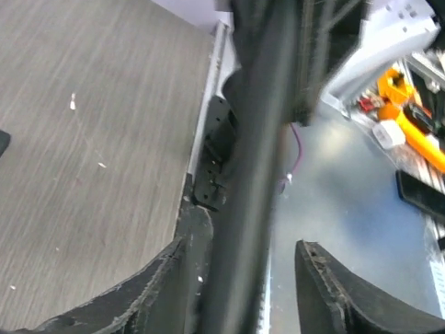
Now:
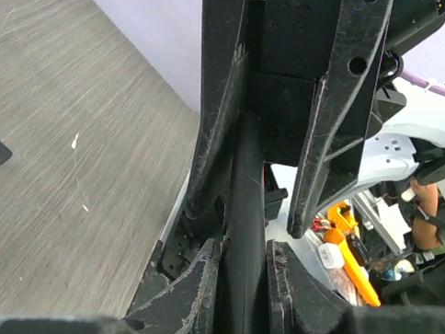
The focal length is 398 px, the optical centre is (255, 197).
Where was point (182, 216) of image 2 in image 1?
[206, 142]
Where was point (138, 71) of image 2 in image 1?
[121, 2]
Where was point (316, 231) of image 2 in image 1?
[367, 112]
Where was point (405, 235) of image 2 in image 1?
out of view
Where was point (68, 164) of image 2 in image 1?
[72, 127]
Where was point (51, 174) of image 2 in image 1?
[59, 142]
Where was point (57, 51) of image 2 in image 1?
[27, 12]
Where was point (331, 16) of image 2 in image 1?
out of view
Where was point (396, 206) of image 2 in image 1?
out of view
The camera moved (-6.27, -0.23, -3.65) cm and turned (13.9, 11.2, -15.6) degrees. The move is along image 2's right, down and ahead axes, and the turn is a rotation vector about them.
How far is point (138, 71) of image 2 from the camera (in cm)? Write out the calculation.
Match in image 1: (121, 2)
Lens distortion: small
Corrected for the turn = (121, 2) rotated by (-13.9, -11.2, 15.6) degrees = (91, 63)
Disparity in x = 91 - 138 = -47 px
Pixels from centre = 91 - 255 = -164 px
Depth = (focal length * move right - pixels from centre * move ahead) / disparity = (398 * (-6.27) - (-164) * (-3.65)) / (-47) = (-2495.46 - 598.6) / (-47) = -3094.06 / (-47) = 65.8 cm
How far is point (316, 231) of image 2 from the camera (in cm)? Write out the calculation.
Match in image 1: (367, 112)
Lens distortion: small
Corrected for the turn = (367, 112) rotated by (-13.9, -11.2, 15.6) degrees = (291, 231)
Disparity in x = 291 - 316 = -25 px
Pixels from centre = 291 - 255 = 36 px
Depth = (focal length * move right - pixels from centre * move ahead) / disparity = (398 * (-6.27) - 36 * (-3.65)) / (-25) = (-2495.46 - (-131.4)) / (-25) = -2364.06 / (-25) = 94.6 cm
